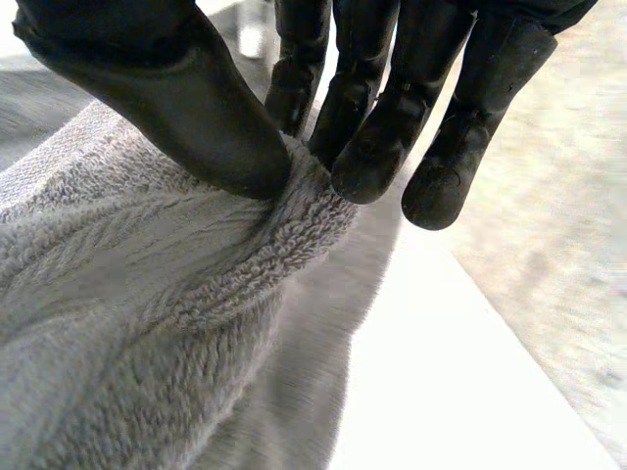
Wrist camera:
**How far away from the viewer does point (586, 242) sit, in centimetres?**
Approx. 59.4 cm.

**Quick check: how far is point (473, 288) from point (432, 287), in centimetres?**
Approx. 12.9 cm.

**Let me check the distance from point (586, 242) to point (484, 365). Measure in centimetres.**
Approx. 26.7 cm.

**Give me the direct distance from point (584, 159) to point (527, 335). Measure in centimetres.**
Approx. 30.0 cm.

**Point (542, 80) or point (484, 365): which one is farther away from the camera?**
Point (542, 80).

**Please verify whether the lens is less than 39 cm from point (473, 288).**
No.

